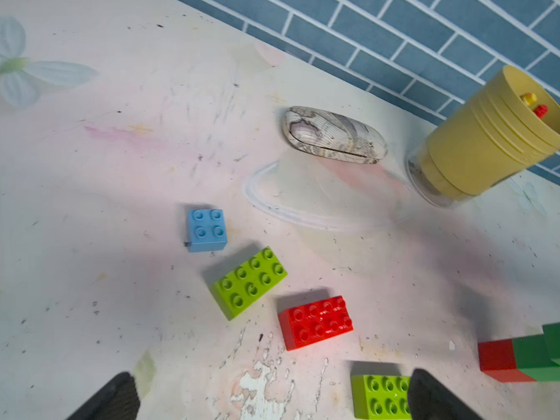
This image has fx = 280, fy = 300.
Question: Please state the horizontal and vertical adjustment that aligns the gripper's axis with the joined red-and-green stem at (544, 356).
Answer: right: 10.5 inches, then down: 5.8 inches

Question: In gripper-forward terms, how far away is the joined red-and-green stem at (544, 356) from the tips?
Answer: 4.8 inches

